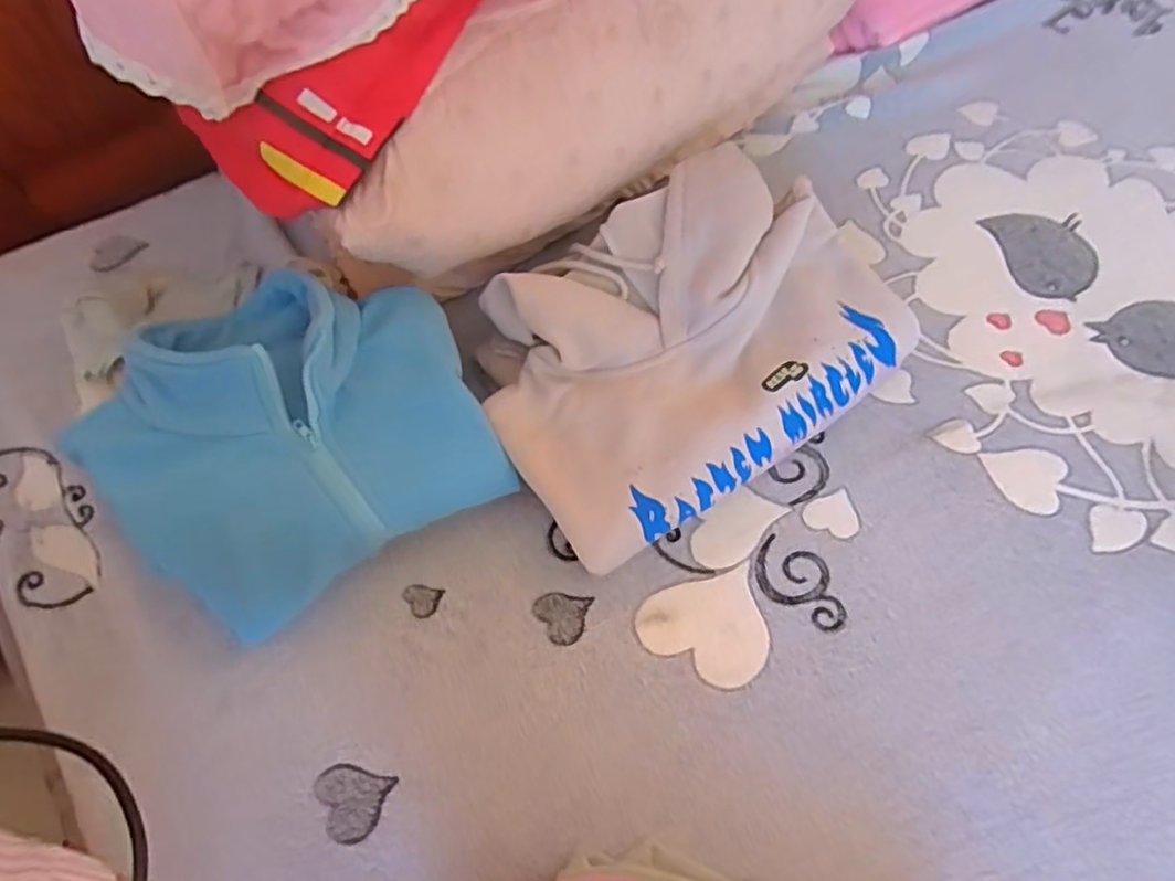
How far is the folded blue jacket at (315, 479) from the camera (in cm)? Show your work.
Endpoints: (118, 527), (451, 329)
Real span ≈ 31.5 cm
Span in the image = √((451 − 118)² + (527 − 329)²) = 387 px
Focal length ≈ 700 px
Distance = focal length × real span / span in the image = 700 × 31.5 / 387 = 57.0 cm
